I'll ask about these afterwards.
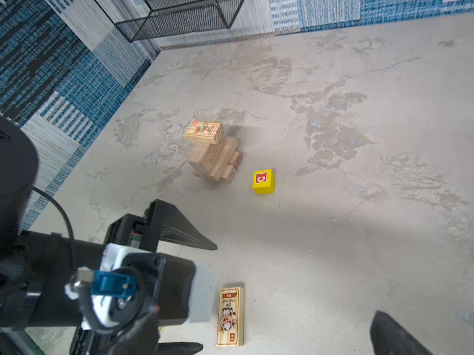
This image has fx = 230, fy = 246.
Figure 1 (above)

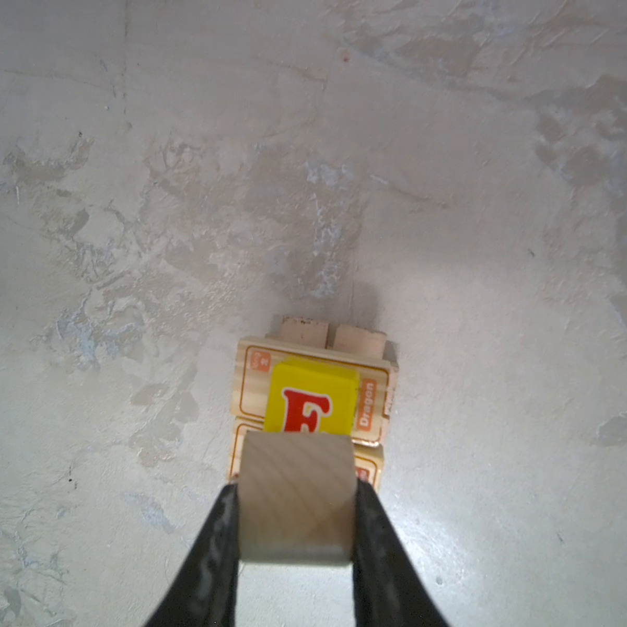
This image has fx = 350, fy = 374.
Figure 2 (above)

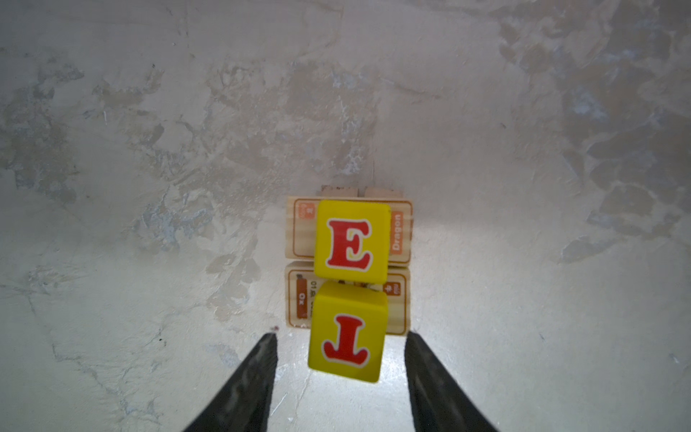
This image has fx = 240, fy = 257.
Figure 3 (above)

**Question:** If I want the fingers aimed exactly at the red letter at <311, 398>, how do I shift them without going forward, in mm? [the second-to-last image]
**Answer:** Right by 7 mm, then up by 10 mm.

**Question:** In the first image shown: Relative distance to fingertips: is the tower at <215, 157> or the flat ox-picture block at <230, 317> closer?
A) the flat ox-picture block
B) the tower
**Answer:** A

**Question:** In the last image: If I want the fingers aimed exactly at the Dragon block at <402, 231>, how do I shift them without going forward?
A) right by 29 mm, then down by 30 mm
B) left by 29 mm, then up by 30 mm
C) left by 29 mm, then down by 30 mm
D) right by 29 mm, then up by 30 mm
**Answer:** D

